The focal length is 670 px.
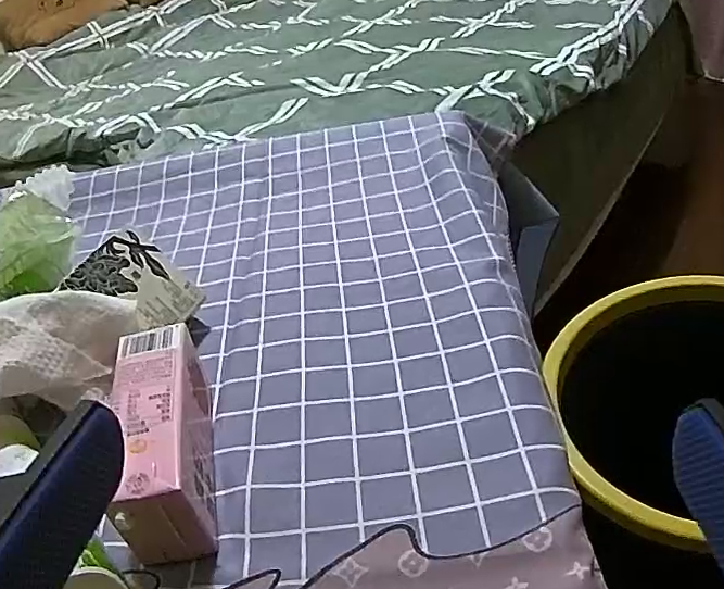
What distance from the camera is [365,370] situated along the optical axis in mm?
376

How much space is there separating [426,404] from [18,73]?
2108 millimetres

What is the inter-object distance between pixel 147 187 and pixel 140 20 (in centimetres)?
190.3

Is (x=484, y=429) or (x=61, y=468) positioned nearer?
(x=61, y=468)

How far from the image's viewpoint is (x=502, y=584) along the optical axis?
9.83 inches

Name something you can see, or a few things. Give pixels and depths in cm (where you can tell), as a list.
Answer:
- pink carton (164, 430): 27.8 cm
- yellow-rimmed bin (720, 392)

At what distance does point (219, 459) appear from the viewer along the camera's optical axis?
33.5 cm

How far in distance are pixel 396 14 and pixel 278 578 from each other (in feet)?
5.983

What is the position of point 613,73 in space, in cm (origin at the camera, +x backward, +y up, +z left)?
(-134.5, 48.2, -55.8)

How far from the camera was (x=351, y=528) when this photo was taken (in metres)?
0.289

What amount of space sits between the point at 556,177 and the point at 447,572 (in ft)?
3.503

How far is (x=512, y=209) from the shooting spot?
674mm

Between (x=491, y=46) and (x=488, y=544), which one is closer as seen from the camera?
(x=488, y=544)

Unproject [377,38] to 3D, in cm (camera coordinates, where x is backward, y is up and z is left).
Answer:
(-161.8, 65.1, -3.5)

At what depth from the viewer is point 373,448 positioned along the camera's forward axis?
0.328 meters

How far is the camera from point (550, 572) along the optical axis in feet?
0.804

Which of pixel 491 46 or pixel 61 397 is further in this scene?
pixel 491 46

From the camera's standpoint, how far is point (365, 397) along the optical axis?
359 mm
